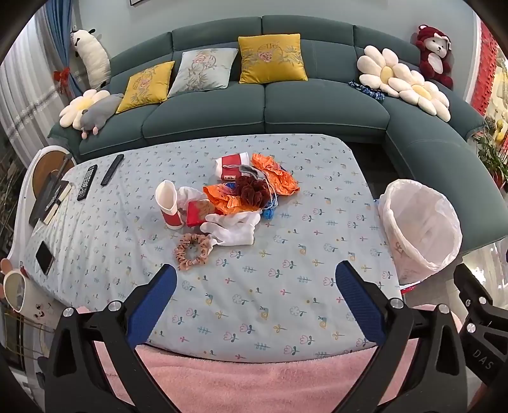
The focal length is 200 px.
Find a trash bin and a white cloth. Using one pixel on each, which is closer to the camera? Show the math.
Trash bin: pixel (418, 218), depth ≈ 42.9 cm
White cloth: pixel (226, 230), depth ≈ 35.8 cm
Depths: 35.8 < 42.9
Closer to the camera: white cloth
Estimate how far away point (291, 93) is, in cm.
90.9
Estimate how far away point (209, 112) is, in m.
0.905
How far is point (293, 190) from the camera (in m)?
0.422
